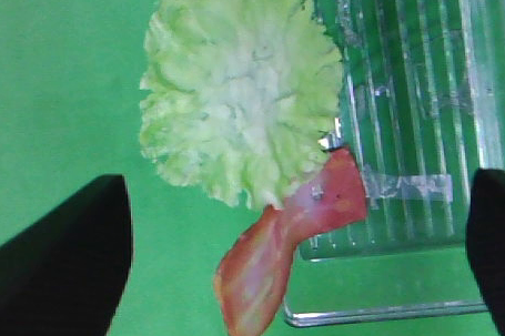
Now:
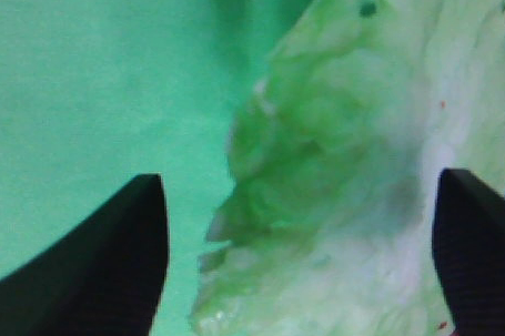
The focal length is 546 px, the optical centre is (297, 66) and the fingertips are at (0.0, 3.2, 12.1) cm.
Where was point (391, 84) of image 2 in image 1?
[222, 25]
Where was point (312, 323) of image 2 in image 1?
[205, 154]
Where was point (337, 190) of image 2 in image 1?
[205, 75]
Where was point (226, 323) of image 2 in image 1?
[158, 147]
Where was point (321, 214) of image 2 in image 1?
[199, 84]
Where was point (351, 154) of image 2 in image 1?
[208, 57]
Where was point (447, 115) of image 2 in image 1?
[271, 54]
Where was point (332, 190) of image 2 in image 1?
[202, 75]
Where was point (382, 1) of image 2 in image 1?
out of view
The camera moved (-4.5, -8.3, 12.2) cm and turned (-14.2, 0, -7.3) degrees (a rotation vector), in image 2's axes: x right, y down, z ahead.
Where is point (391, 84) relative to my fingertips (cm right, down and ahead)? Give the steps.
In image 1: (222, 25)
Lens distortion: small
Corrected for the turn = (222, 25) rotated by (14.2, 0, 7.3) degrees = (233, -126)
Shift in y = -126 - 84 = -210 px
Pixels from centre = -126 - 66 = -192 px
Depth = (focal length × move down - pixels from centre × move ahead) / shift = (546 × (-8.3) - (-192) × 12.2) / (-210) = (-4531.8 - (-2342.4)) / (-210) = -2189.4 / (-210) = 10.4 cm
Right of the camera = (x - centre x) × depth / focal length = (391 - 297) × 10.4 / 546 = 1.8 cm
Down from the camera = (y - centre y) × depth / focal length = (84 - 66) × 10.4 / 546 = 0.3 cm
From the fingertips = (right, down, depth) - fingertips = (1.8, 0.3, 10.4) - (0.0, 3.2, 12.1) = (1.8, -2.9, -1.7) cm
If I closed now, would that point be between the fingertips? no
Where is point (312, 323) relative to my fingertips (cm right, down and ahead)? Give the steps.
In image 1: (205, 154)
Lens distortion: small
Corrected for the turn = (205, 154) rotated by (14.2, 0, 7.3) degrees = (204, 6)
Shift in y = 6 - 323 = -317 px
Pixels from centre = 6 - 66 = -60 px
Depth = (focal length × move down - pixels from centre × move ahead) / shift = (546 × (-8.3) - (-60) × 12.2) / (-317) = (-4531.8 - (-732)) / (-317) = -3799.8 / (-317) = 12.0 cm
Right of the camera = (x - centre x) × depth / focal length = (312 - 297) × 12.0 / 546 = 0.3 cm
Down from the camera = (y - centre y) × depth / focal length = (323 - 66) × 12.0 / 546 = 5.6 cm
From the fingertips = (right, down, depth) - fingertips = (0.3, 5.6, 12.0) - (0.0, 3.2, 12.1) = (0.3, 2.4, -0.1) cm
If I closed now, would that point be between the fingertips? no
